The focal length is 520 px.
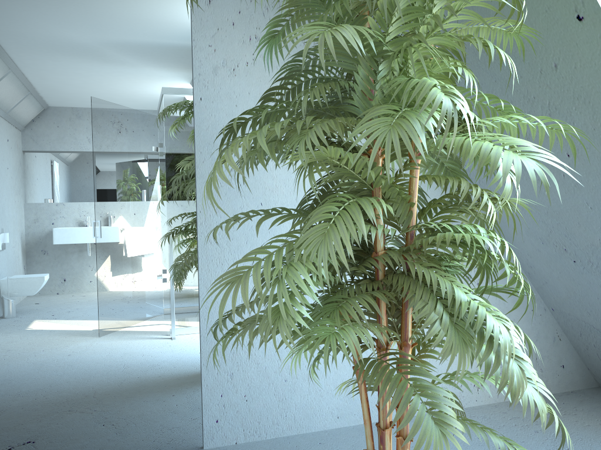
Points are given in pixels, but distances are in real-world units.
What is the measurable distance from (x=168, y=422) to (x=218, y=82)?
4.93 ft

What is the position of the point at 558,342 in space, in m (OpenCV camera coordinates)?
(1.43, 0.65, 2.88)

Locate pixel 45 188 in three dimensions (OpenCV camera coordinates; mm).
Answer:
(-1028, -148, 2099)

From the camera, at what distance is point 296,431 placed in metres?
2.42

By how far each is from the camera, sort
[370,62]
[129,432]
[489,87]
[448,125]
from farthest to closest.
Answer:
[129,432]
[489,87]
[370,62]
[448,125]

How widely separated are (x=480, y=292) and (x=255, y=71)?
1.45 meters

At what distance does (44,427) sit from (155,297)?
67 cm

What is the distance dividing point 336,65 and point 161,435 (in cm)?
174

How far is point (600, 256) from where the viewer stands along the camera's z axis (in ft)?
7.30

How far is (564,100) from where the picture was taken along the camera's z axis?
5.99ft

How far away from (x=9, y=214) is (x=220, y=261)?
0.86 metres

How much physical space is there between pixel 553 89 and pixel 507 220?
642 mm

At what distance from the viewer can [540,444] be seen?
2.27 m

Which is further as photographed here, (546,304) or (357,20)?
(546,304)

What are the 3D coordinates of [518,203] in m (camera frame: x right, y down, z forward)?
(0.63, -0.06, 1.50)

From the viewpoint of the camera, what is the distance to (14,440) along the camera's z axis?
208 cm

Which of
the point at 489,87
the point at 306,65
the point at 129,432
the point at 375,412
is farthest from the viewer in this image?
the point at 375,412

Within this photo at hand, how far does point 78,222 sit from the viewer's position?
7.02 feet

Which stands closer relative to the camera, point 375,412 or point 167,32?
point 167,32

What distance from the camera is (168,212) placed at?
225cm

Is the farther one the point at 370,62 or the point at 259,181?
the point at 259,181

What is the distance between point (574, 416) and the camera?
2.56m

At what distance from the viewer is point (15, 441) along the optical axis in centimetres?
208
